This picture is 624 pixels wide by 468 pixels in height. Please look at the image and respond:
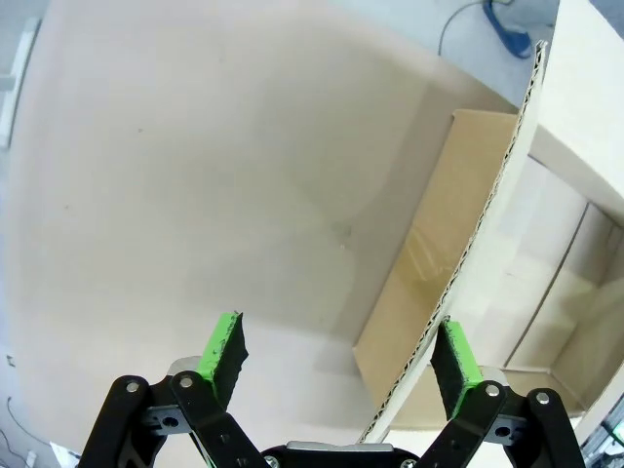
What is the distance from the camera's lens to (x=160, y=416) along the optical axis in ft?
0.312

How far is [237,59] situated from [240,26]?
0.027 metres

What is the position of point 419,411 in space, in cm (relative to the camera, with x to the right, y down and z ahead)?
(9.2, 14.8, 26.9)

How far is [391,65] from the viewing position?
0.259 meters

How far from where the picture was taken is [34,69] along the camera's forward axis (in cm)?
21.0

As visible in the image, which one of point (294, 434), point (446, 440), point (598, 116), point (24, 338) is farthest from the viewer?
point (294, 434)

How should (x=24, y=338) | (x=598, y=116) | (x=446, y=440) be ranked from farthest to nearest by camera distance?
(x=24, y=338), (x=598, y=116), (x=446, y=440)

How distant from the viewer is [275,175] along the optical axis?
27.8 centimetres

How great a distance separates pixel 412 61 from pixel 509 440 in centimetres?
27.3

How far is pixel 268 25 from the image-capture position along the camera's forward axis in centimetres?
23.5

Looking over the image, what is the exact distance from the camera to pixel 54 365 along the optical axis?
1.016 ft

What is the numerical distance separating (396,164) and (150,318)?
0.264 m

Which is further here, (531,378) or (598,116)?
(531,378)

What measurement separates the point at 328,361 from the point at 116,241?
237mm

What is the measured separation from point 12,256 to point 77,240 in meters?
0.090

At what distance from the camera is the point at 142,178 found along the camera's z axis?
262 millimetres

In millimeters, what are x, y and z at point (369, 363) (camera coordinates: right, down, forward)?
(52, 114, 311)

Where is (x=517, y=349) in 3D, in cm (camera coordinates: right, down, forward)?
(26.6, 14.3, 39.1)

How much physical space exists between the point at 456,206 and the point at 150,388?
0.763 ft

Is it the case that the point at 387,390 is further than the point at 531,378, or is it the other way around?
the point at 531,378

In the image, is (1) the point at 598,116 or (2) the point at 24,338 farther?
(2) the point at 24,338

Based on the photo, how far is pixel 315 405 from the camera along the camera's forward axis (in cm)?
37.4

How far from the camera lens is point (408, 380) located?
0.494 ft
